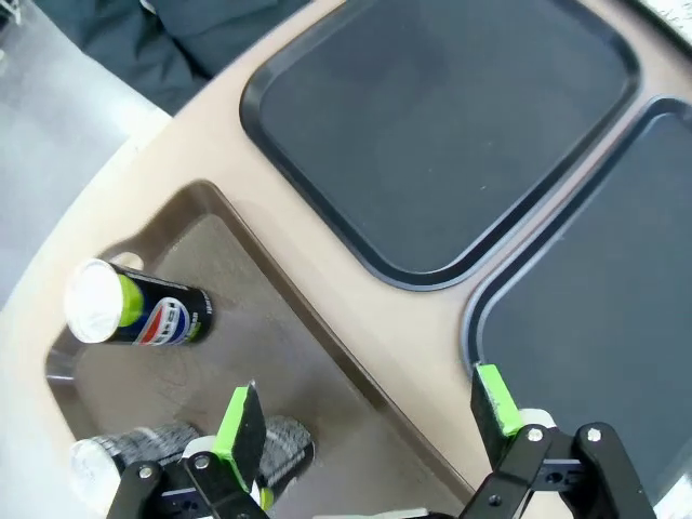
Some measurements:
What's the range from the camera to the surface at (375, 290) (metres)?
0.30 metres
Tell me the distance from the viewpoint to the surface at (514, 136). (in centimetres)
29 centimetres
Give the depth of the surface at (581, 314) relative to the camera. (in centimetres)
27 centimetres
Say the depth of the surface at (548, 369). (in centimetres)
27 centimetres
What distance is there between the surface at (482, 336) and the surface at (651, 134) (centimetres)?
25 centimetres
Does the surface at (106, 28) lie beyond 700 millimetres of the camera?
nope
